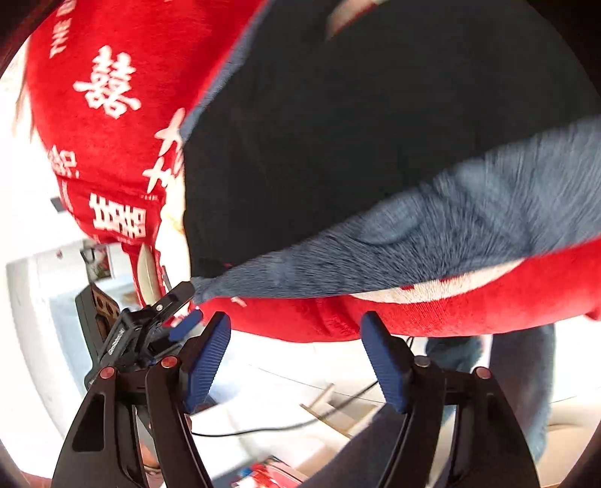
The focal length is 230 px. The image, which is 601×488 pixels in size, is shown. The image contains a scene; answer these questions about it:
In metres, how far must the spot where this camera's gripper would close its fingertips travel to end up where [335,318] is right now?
0.10

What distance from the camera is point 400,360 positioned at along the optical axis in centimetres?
7.3

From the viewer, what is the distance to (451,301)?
117 mm

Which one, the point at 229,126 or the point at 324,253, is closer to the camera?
the point at 324,253

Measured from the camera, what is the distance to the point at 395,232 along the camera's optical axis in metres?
0.11

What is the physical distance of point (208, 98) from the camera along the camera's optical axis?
0.969 feet

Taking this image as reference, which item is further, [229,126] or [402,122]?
[229,126]

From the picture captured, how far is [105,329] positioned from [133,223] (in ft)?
3.46

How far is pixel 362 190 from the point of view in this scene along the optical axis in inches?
4.47

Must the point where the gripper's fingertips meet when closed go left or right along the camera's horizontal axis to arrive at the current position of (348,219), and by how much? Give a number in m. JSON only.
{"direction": "right", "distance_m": 0.029}

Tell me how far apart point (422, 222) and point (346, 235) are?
0.05 m

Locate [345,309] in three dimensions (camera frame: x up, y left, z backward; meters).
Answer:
(-0.050, -0.045, -0.204)

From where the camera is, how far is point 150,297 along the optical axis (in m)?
1.08

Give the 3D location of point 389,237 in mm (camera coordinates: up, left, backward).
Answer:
(9, -49, -113)

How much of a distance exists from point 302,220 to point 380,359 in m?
0.10

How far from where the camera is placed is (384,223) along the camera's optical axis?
0.367 ft

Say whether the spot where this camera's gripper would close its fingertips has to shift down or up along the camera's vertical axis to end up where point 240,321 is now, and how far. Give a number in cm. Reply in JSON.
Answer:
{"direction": "down", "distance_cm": 7.4}

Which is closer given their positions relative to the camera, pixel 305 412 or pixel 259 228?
pixel 259 228

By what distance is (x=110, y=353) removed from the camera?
134 mm

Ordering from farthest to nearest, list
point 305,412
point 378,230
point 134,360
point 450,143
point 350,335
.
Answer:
point 305,412
point 350,335
point 134,360
point 378,230
point 450,143

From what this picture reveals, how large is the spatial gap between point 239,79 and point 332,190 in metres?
0.23

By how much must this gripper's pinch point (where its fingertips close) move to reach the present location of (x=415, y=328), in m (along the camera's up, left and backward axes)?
(-0.020, -0.091, -0.026)

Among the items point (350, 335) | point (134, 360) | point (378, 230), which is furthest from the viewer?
point (350, 335)

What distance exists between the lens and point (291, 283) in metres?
0.20

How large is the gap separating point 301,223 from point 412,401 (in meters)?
0.13

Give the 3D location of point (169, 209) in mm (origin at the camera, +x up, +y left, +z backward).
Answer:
(109, 305, -494)

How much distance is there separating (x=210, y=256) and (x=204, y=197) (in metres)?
0.08
